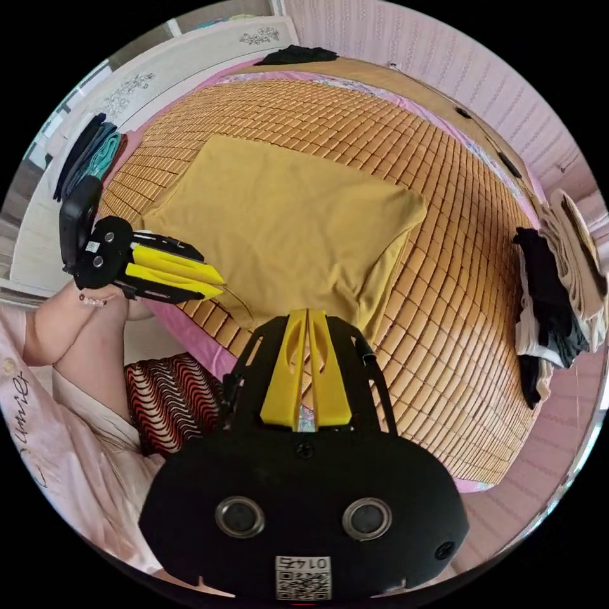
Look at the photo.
Which one's nearer, the point at (200, 181) or the point at (396, 248)? Use a full sentence. In the depth comparison of the point at (200, 181) and the point at (396, 248), the closer one is the point at (396, 248).
Find the distance between the point at (300, 186) and the camera. Use cm. Use a full sentence. In camera coordinates, the point at (300, 186) has a depth of 22.9 centimeters.
Measure the straight-line distance from the point at (307, 207) to the point at (200, 181). Use cm. Use a full sentence. The segment joining the point at (307, 207) and the point at (200, 181) has a length of 21.5 centimeters.
Report the depth value at the point at (307, 207). Use cm. Use a full sentence. Looking through the camera, the point at (307, 207) is about 22.4 centimeters away.
What's the distance from my viewpoint to the point at (410, 423)? Use cm. Use a full sentence. The picture puts the point at (410, 423) at a depth of 20.0 centimeters.
what is distance of the point at (455, 321) to the camera
Use cm. Use a full sentence. The point at (455, 321) appears at a camera distance of 20.8 centimeters.
Find the depth of the point at (381, 295). Use cm. Use a full sentence. The distance from the camera to the point at (381, 295) is 20.7 centimeters.
